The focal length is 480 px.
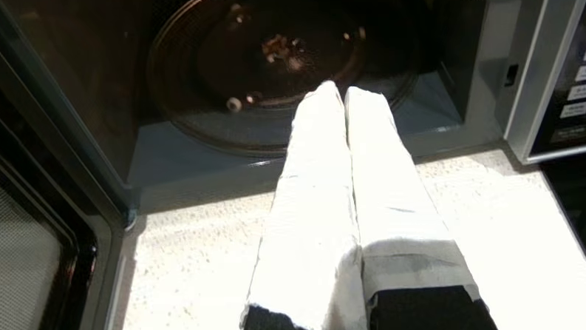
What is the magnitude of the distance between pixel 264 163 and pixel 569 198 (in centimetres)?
26.5

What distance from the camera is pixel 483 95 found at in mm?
405

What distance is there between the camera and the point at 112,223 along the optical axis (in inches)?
16.75

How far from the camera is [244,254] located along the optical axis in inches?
16.78

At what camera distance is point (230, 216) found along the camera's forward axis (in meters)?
0.450

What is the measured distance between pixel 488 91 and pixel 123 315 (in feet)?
1.174

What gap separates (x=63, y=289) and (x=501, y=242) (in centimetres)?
34.7

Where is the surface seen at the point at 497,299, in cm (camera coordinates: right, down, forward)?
(15.7, 10.2, 37.4)

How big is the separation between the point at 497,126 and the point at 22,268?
0.400 meters

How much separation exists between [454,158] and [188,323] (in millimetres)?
279

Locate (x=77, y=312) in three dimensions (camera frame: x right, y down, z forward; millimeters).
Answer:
(-157, 107, 362)

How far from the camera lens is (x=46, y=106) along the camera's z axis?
1.110ft

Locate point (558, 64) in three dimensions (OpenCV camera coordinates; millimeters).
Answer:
(196, -74, 347)

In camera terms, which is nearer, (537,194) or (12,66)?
(12,66)

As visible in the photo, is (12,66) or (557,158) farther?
(557,158)

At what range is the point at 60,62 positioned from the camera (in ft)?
1.104

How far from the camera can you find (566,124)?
39.7 cm

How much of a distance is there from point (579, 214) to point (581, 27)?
0.541 ft

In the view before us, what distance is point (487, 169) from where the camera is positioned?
446 millimetres

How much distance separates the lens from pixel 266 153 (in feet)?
1.417
